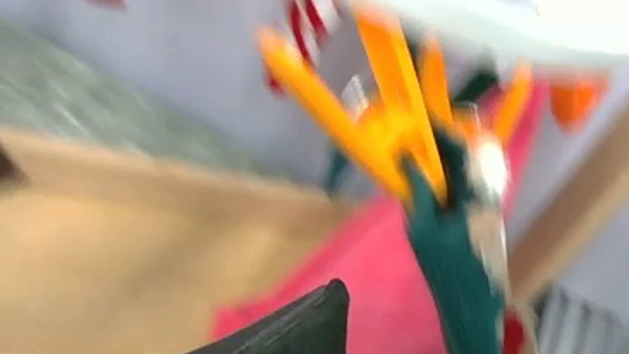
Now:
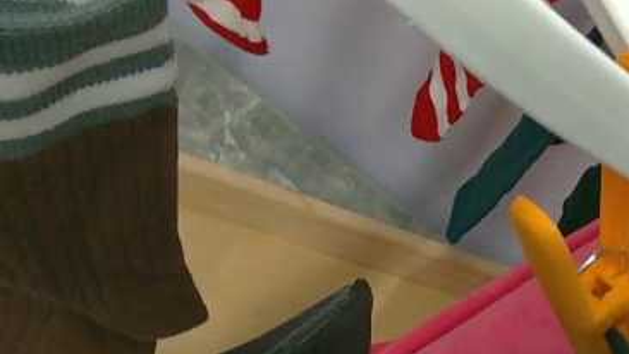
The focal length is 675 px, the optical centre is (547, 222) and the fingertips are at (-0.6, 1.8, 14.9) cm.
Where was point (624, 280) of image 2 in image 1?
[398, 110]
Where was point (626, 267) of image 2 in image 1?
[394, 97]
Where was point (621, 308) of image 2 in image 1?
[405, 137]
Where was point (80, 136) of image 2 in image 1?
out of view
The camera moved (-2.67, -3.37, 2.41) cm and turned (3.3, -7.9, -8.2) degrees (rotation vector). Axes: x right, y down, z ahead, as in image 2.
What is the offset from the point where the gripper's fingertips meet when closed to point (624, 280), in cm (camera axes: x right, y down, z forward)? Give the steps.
Match in image 1: (398, 110)
Lens distortion: small
Without the rotation = (398, 110) rotated by (-3.3, 7.9, 8.2) degrees = (508, 138)
Disparity in y = 138 − 280 = -142 px
Pixels from centre = 138 − 222 = -84 px
Depth = (focal length × move down − pixels from centre × move ahead) / disparity = (675 × (-3.37) − (-84) × 2.41) / (-142) = (-2274.75 − (-202.44)) / (-142) = -2072.31 / (-142) = 14.6 cm
Right of the camera = (x − centre x) × depth / focal length = (624 − 547) × 14.6 / 675 = 1.7 cm
Down from the camera = (y − centre y) × depth / focal length = (280 − 222) × 14.6 / 675 = 1.3 cm
From the fingertips = (right, down, depth) − fingertips = (1.7, 1.3, 14.6) − (-0.6, 1.8, 14.9) = (2.3, -0.5, -0.3) cm
Between the fingers? maybe
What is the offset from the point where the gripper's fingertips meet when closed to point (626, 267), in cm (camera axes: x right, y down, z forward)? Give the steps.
Match in image 1: (394, 97)
Lens distortion: small
Without the rotation = (394, 97) rotated by (-3.3, 7.9, 8.2) degrees = (506, 125)
Disparity in y = 125 − 267 = -142 px
Pixels from centre = 125 − 222 = -97 px
Depth = (focal length × move down − pixels from centre × move ahead) / disparity = (675 × (-3.37) − (-97) × 2.41) / (-142) = (-2274.75 − (-233.77)) / (-142) = -2040.98 / (-142) = 14.4 cm
Right of the camera = (x − centre x) × depth / focal length = (626 − 547) × 14.4 / 675 = 1.7 cm
Down from the camera = (y − centre y) × depth / focal length = (267 − 222) × 14.4 / 675 = 1.0 cm
From the fingertips = (right, down, depth) − fingertips = (1.7, 1.0, 14.4) − (-0.6, 1.8, 14.9) = (2.3, -0.8, -0.5) cm
Between the fingers? maybe
